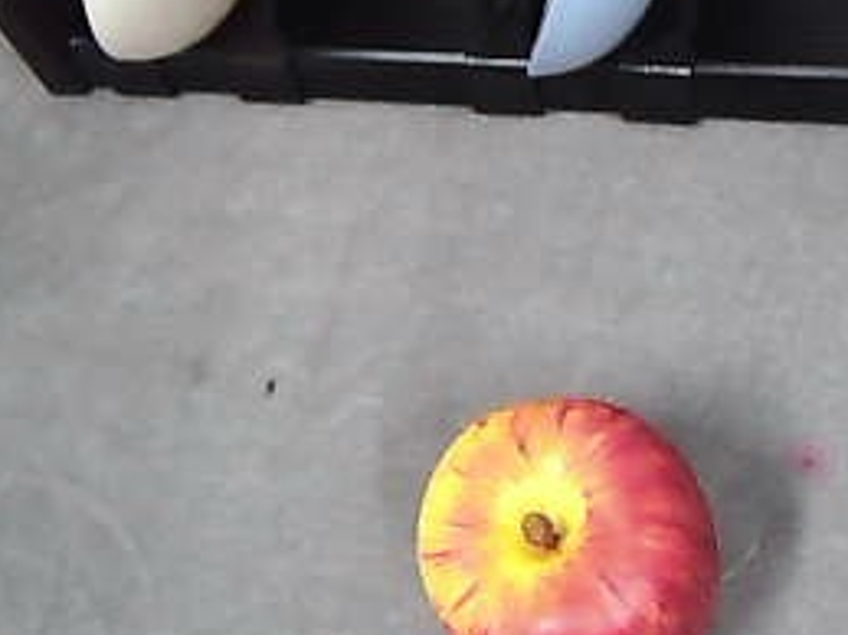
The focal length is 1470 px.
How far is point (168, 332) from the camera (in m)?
0.465
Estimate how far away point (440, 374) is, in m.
0.436
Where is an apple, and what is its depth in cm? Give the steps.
Pixel: (568, 548)
Endpoints: (417, 553), (718, 553)
Size in pixels = 718 - 417 = 301 px
Actual size ≈ 7.0 cm
Distance = focal length · actual size / size in pixels = 1470 · 7.0 / 301 = 34.2 cm
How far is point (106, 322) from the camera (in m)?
0.473
